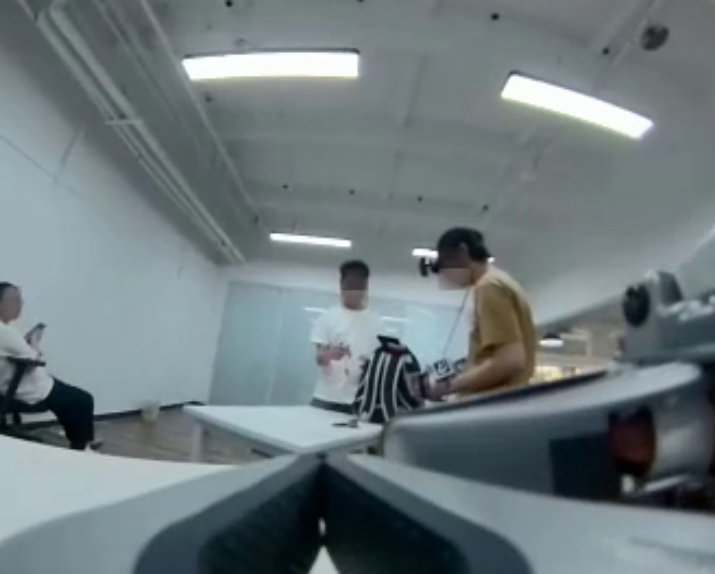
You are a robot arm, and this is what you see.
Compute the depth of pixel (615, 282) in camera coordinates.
around 3.612m
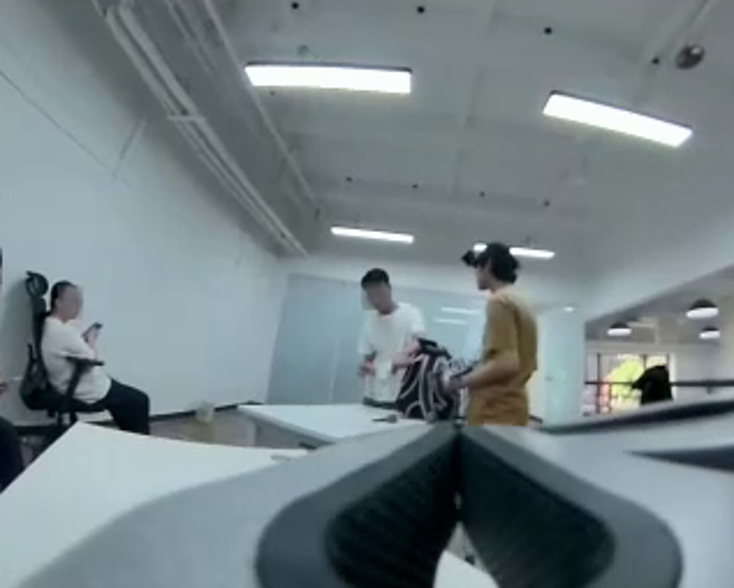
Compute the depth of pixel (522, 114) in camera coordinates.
around 2.912m
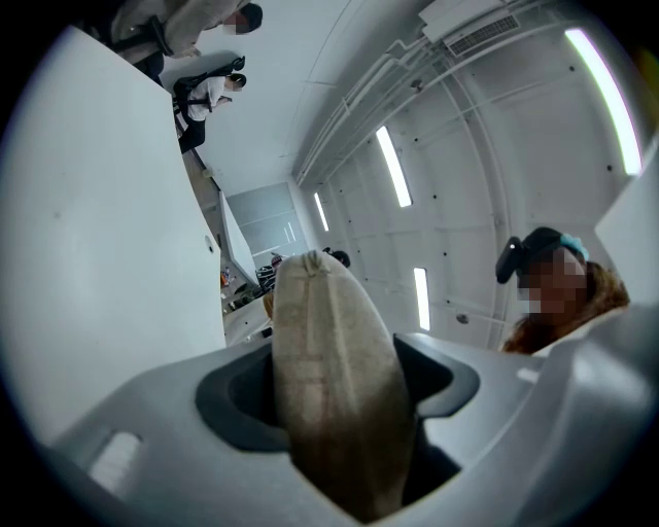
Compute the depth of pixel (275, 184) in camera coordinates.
around 4.516m
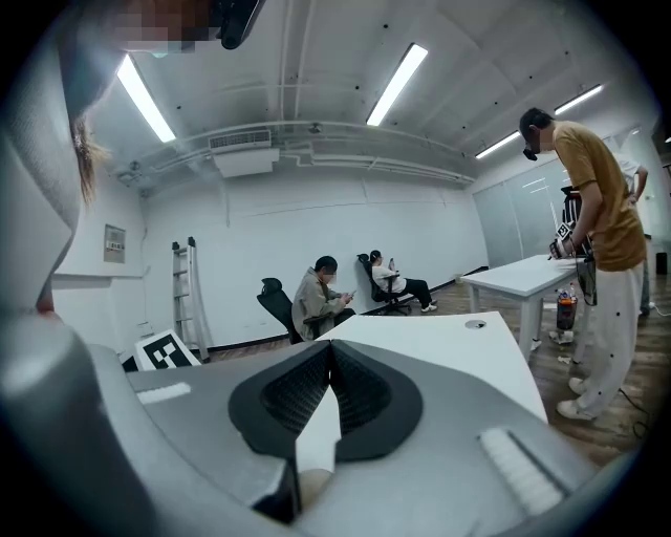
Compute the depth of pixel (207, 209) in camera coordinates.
around 2.049m
